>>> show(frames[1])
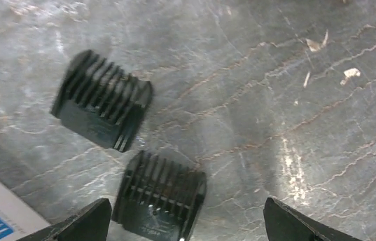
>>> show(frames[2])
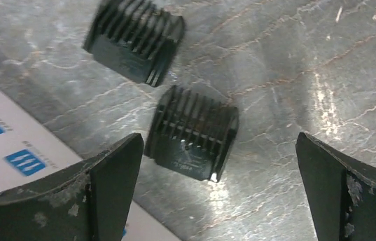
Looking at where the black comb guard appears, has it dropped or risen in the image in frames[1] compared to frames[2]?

dropped

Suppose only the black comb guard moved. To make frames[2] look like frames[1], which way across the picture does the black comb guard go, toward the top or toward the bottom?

toward the bottom

